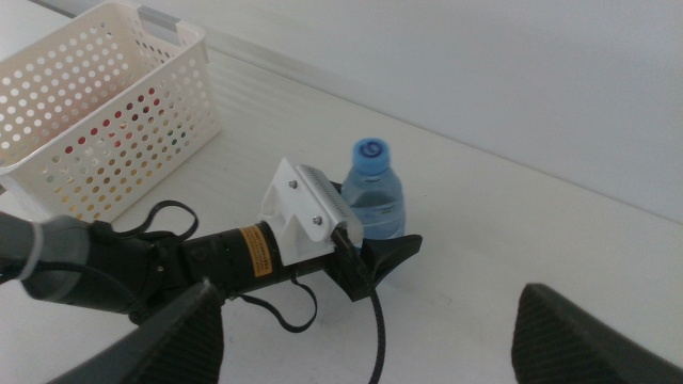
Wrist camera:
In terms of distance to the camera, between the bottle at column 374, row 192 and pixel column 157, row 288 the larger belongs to the bottle at column 374, row 192.
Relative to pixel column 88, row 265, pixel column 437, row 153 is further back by 34.0 cm.
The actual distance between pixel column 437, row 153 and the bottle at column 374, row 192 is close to 26.6 cm.
